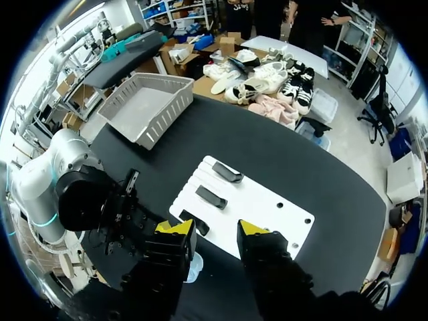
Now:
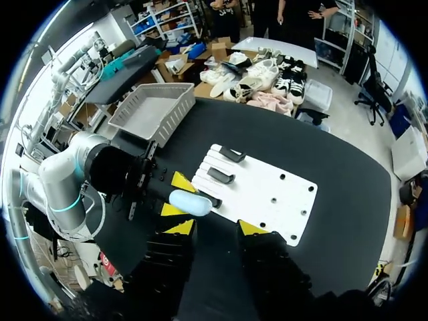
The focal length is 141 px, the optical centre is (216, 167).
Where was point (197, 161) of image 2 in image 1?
[186, 174]
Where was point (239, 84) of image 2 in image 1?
[243, 84]
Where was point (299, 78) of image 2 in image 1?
[308, 87]
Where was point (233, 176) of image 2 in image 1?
[224, 201]
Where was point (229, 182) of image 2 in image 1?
[220, 205]
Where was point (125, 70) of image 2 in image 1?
[127, 54]
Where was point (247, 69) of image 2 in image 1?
[255, 69]
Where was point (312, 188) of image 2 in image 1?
[309, 220]
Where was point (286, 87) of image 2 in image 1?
[293, 94]
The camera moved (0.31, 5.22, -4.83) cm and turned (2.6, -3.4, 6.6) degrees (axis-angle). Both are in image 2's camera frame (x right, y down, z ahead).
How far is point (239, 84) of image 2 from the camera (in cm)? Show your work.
Match in image 1: (243, 84)
Lens distortion: too large to triangulate
Depth by eye ≈ 66.9 cm
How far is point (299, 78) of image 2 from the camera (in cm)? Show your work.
Match in image 1: (308, 87)
Lens distortion: too large to triangulate
Depth by eye ≈ 64.6 cm
